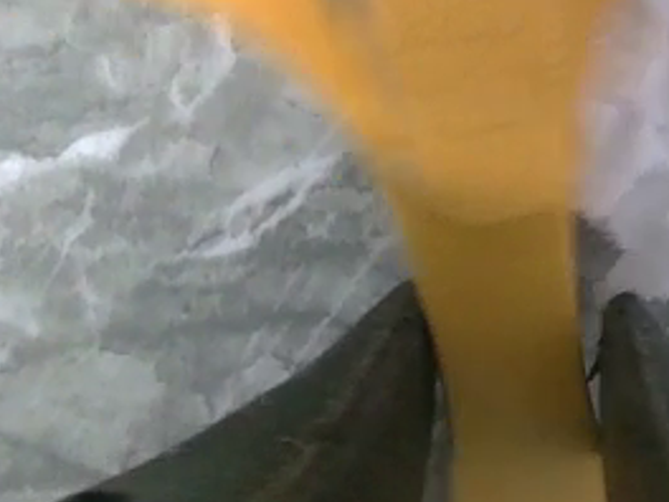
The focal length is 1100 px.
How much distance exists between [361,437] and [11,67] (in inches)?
2.80

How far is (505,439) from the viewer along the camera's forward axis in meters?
0.141

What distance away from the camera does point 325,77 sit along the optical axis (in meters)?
0.124

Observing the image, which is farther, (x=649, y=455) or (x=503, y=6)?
(x=503, y=6)

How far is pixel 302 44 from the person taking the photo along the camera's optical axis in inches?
4.83

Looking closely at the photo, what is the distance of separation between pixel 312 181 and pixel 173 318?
0.026m

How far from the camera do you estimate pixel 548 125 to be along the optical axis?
0.403 ft

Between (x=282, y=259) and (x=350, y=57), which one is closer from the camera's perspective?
(x=350, y=57)

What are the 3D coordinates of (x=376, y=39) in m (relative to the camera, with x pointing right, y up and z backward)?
(0.005, 0.023, -0.121)

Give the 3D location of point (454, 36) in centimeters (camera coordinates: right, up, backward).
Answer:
(1.3, 2.4, -11.9)

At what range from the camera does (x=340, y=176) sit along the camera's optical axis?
0.148 metres

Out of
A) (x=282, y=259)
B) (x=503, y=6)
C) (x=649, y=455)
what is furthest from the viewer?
(x=282, y=259)

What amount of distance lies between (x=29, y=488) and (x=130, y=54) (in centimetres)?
6.2

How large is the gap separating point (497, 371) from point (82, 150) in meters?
0.059

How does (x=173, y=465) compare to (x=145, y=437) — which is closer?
(x=173, y=465)

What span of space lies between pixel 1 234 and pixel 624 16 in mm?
84

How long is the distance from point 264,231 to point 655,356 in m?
0.059

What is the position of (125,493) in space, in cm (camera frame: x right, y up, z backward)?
(-1.5, -1.7, -8.5)

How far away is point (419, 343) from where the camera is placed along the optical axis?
12.9cm

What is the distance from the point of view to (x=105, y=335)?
15.4 cm

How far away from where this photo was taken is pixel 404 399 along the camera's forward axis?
0.393ft

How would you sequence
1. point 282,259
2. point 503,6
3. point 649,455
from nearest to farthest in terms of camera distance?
point 649,455
point 503,6
point 282,259

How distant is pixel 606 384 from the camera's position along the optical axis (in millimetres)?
122
